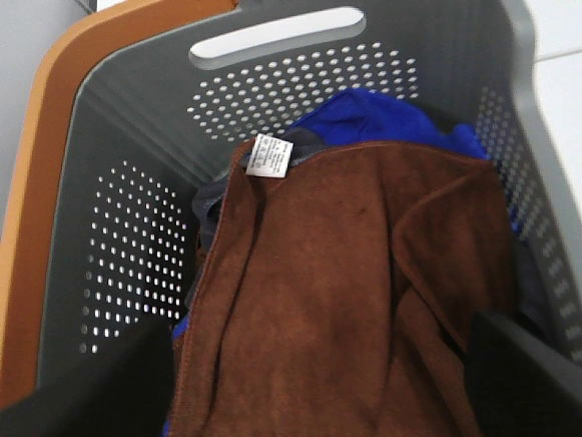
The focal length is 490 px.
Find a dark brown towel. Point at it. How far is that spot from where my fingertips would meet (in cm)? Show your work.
Where the fingertips would meet: pixel (318, 348), depth ~ 12.1 cm
Dark brown towel: pixel (341, 331), depth ~ 26.9 cm
Ahead = object depth - fingertip depth = 26.9 - 12.1 = 14.8 cm
Right of the fingertips ~ 1.2 cm
Down from the fingertips ~ 3.0 cm
Total distance = sqrt(ahead**2 + right**2 + down**2) = sqrt(14.8**2 + 1.2**2 + 3.0**2) = 15.1 cm
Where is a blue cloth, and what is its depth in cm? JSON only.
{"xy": [361, 115], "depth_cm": 37.2}
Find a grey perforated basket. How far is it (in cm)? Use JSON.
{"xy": [130, 251], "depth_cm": 33.1}
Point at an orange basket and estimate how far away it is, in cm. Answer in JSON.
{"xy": [40, 200], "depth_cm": 26.7}
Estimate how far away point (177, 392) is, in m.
0.281
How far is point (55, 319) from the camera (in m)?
0.263
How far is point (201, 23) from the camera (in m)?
0.297
